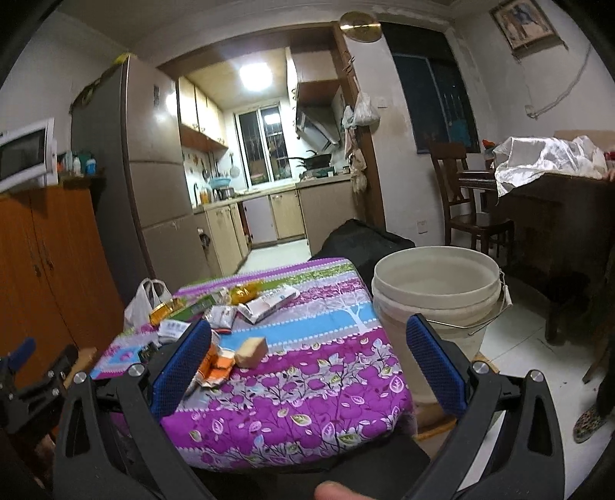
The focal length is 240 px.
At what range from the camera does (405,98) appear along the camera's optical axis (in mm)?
1400

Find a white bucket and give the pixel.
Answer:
(436, 292)

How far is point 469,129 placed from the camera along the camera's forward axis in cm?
158.0

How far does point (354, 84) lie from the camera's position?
1357 mm

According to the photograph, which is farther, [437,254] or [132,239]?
[132,239]

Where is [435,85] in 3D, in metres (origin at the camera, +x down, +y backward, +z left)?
(-1.463, -1.439, -1.103)

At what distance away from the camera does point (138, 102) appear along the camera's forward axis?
2.675ft

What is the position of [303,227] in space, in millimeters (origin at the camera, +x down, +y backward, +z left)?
(-382, -3409, 89)

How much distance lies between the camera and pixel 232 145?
3418 millimetres

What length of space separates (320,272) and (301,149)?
3399 mm

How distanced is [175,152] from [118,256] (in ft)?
2.471

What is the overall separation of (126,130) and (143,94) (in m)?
0.305

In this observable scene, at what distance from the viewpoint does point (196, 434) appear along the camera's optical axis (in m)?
0.201

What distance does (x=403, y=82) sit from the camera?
54.77 inches

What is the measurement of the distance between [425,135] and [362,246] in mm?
1054

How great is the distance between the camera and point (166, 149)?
113.8 centimetres

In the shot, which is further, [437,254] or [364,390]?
[437,254]

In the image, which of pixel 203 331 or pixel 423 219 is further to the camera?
pixel 423 219
